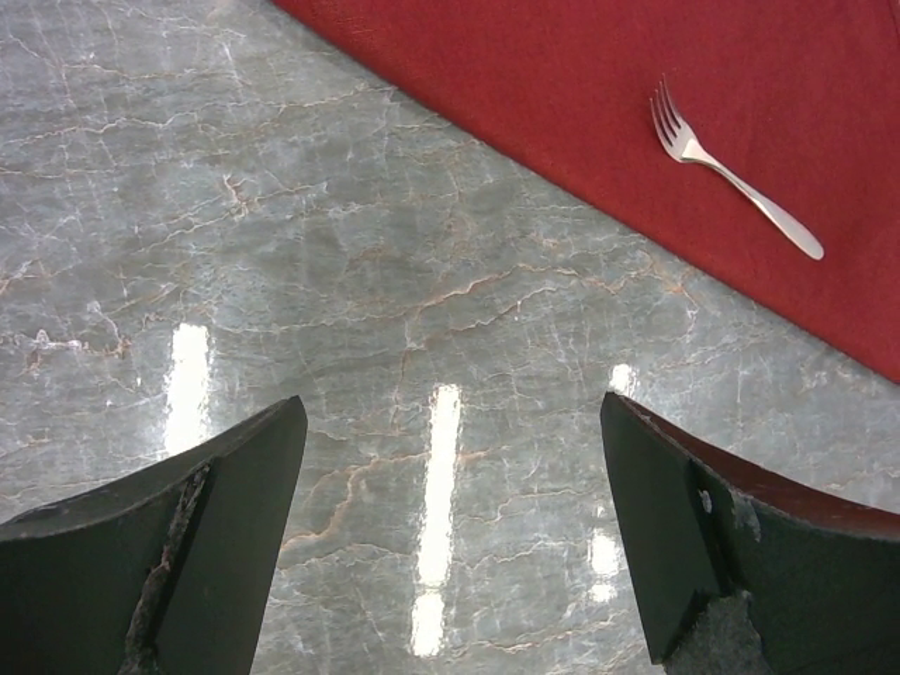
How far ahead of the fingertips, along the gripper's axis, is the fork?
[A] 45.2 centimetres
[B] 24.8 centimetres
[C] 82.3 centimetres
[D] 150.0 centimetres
[B] 24.8 centimetres

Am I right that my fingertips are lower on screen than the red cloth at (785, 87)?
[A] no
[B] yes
[B] yes

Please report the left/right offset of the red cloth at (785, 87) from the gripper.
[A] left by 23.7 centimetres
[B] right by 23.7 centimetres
[B] right by 23.7 centimetres

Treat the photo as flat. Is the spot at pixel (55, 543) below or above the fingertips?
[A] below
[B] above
[A] below

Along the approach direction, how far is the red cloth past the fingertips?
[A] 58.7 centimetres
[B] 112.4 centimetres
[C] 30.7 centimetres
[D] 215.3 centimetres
[C] 30.7 centimetres

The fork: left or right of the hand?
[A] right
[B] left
[A] right

